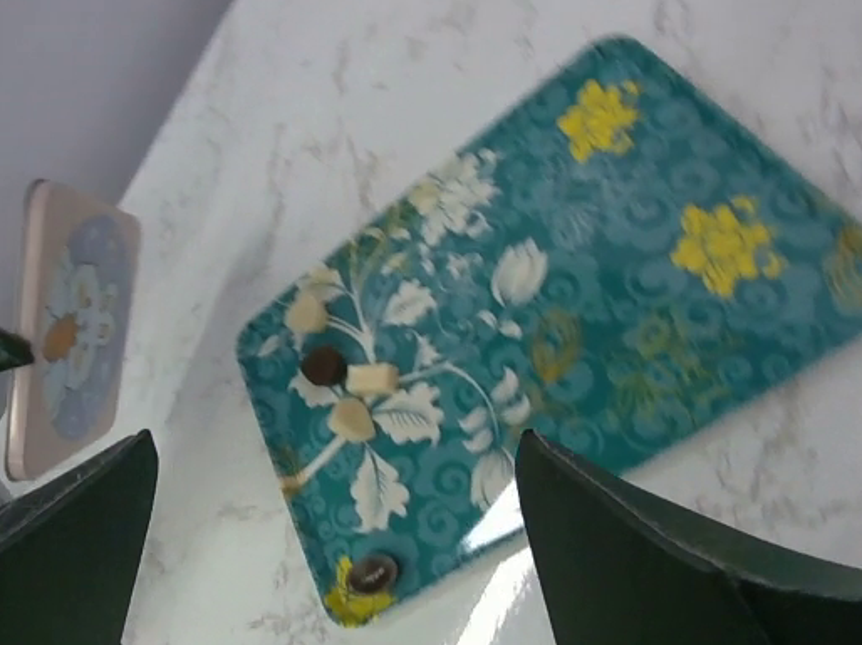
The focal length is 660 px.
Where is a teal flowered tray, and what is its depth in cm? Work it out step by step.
Position in the image: (611, 268)
Endpoints: (270, 455), (781, 159)
Span in the image = √((781 − 270)² + (455 − 159)²) = 591 px
Actual span ≈ 38.2 cm
Distance from the camera = focal length × actual span / span in the image = 660 × 38.2 / 591 = 42.7 cm
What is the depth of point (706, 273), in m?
0.378
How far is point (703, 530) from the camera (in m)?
0.091
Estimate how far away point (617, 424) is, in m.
0.379
